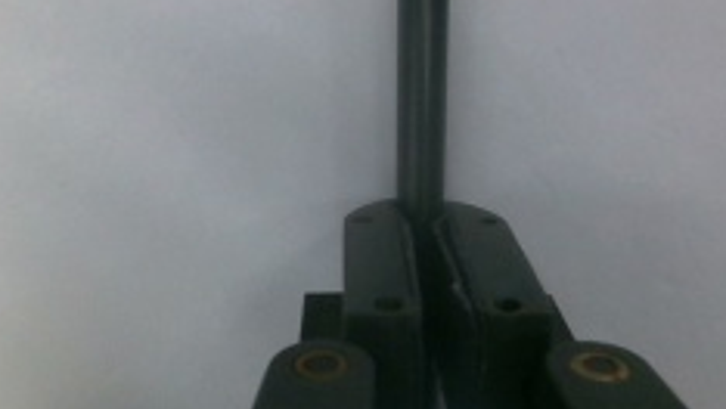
Does pixel column 659, row 395 appear deeper in the image than pixel column 268, row 26?
No
I'd like the distance from the camera to pixel column 76, row 150.
Estimated at 4.4 inches.
From this vantage point, how far off is pixel column 451, row 156?
Roughly 4.1 inches from the viewpoint.
In this photo, does pixel column 17, row 243 lie less than 3 inches from the point the shot was taken from?
No
Please report the distance between the lens and pixel column 504, row 206.
Close to 4.3 inches.
How far is pixel column 200, row 286 from me, looking through this camera?
About 4.4 inches from the camera.
From pixel column 451, row 156, how far is pixel column 17, row 243?
It comes to 2.9 inches.
